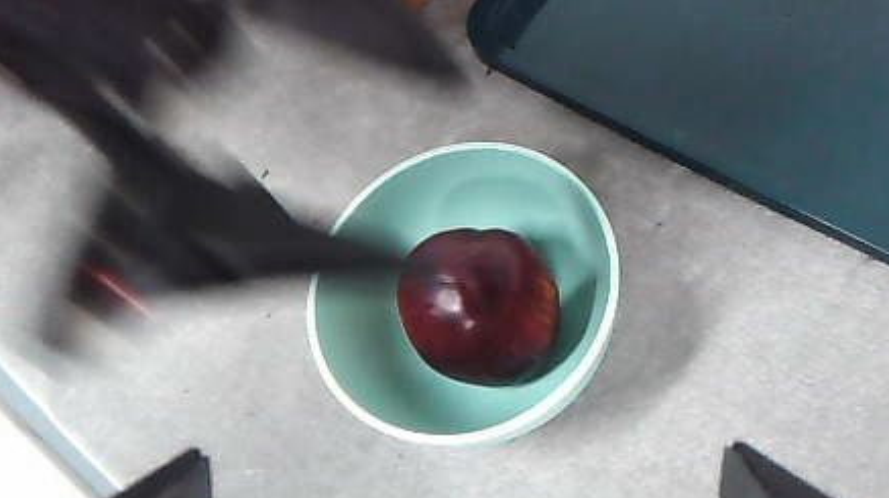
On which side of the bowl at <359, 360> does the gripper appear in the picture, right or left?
right
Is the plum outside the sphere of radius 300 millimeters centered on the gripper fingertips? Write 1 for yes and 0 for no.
0
